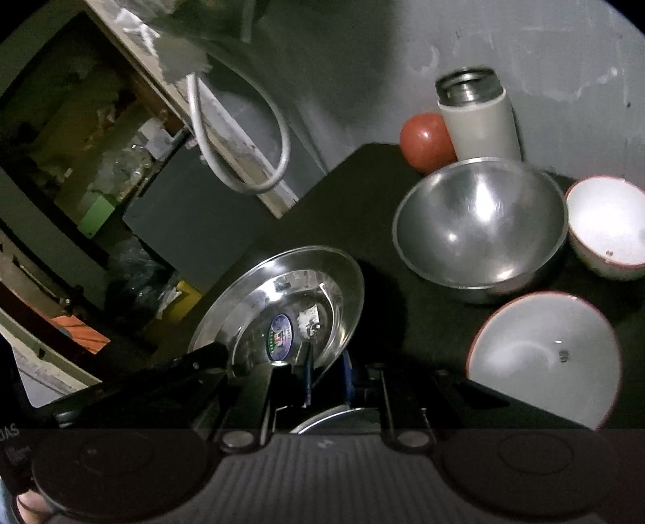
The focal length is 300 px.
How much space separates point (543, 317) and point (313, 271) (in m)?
0.153

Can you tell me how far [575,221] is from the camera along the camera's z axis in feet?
0.463

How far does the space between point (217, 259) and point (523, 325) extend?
3.397ft

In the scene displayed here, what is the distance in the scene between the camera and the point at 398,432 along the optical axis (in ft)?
0.186

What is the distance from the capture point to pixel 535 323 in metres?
0.122

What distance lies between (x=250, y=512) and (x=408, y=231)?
18.6 cm

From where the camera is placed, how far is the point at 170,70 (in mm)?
301

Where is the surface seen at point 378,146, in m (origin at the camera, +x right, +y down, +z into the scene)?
(0.070, -0.191, 0.390)

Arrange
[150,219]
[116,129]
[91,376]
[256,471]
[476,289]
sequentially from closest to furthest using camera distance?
[256,471] < [476,289] < [91,376] < [150,219] < [116,129]

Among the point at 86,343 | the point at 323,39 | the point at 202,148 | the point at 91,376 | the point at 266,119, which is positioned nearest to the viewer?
the point at 323,39

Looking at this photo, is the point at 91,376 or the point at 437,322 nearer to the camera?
the point at 437,322

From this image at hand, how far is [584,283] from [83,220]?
1.953 metres

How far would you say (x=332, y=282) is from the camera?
0.199 m

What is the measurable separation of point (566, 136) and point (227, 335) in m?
0.327

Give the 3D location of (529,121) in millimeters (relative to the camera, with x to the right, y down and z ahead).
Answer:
(175, -141, 190)

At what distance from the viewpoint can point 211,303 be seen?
1.201 feet

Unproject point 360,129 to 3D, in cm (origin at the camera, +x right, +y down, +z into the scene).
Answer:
(4.8, -23.5, 41.9)

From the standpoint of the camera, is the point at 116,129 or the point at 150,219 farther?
the point at 116,129

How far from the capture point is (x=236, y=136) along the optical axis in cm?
55.0

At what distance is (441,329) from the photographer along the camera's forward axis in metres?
0.188

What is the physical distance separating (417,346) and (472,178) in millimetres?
125

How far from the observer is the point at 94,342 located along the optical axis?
105.5 cm

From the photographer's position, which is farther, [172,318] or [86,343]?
[172,318]
